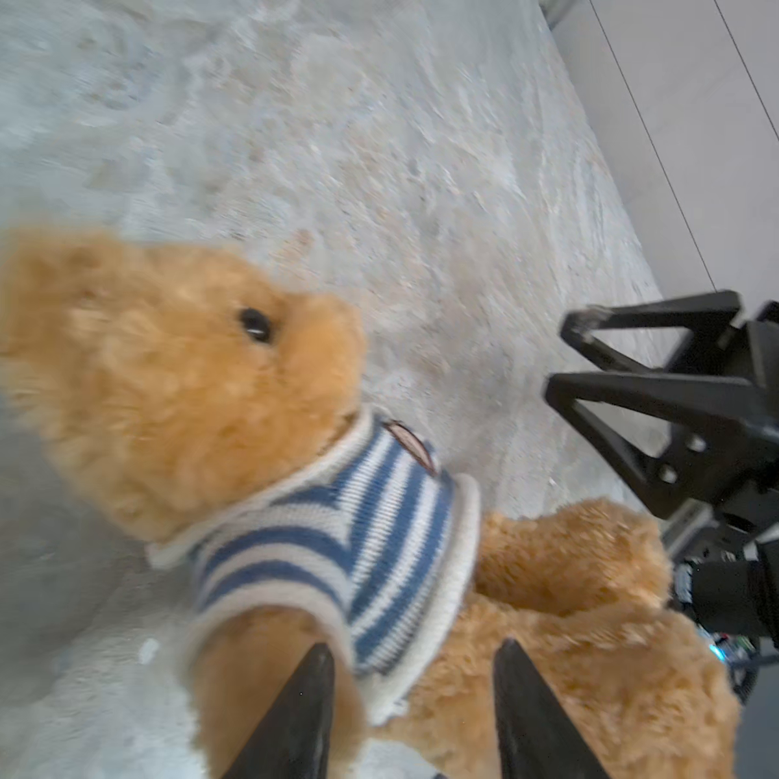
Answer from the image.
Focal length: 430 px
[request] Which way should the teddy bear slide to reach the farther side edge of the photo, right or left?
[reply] right
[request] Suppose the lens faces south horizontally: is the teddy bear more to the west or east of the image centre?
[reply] east
